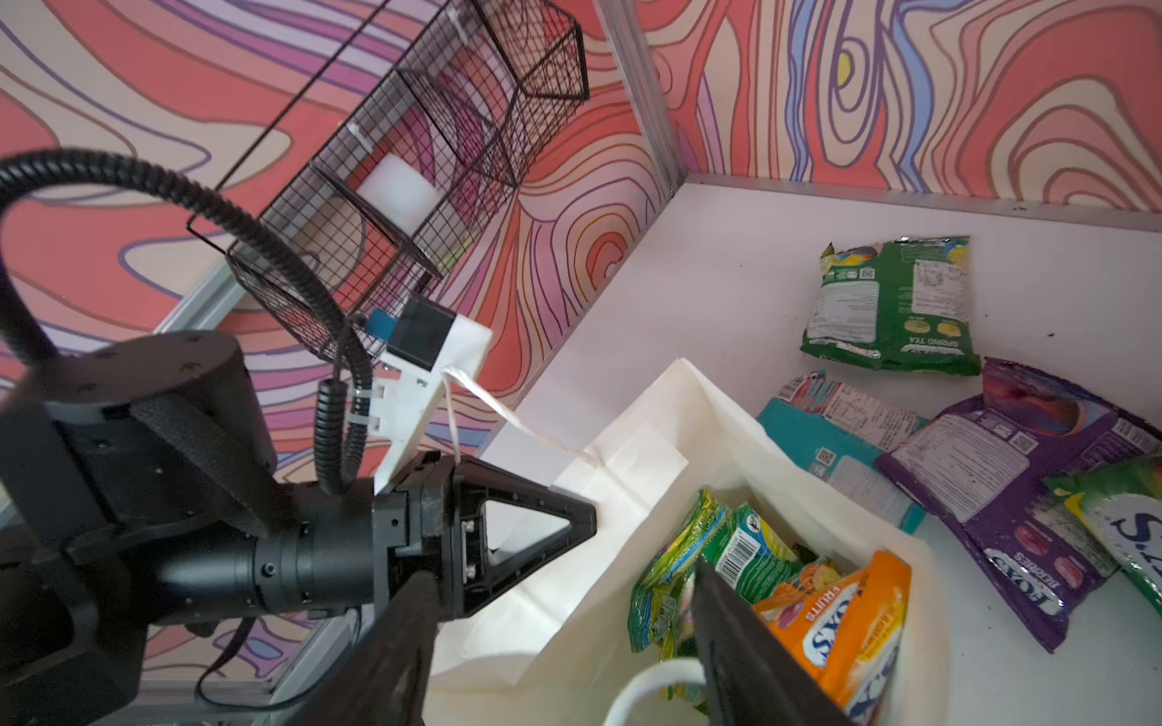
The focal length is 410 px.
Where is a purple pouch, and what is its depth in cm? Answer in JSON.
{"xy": [1026, 432], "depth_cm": 29.3}
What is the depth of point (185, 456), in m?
0.15
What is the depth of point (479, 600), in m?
0.20
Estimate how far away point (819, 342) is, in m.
0.42
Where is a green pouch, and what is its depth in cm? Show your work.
Position in the image: (889, 316)
Edge pixels: (890, 241), (890, 369)
Span in pixels = 369 − 241 = 128 px
True span ≈ 13.3 cm
Depth = focal length × true span / span in pixels = 410 × 13.3 / 128 = 42.6 cm
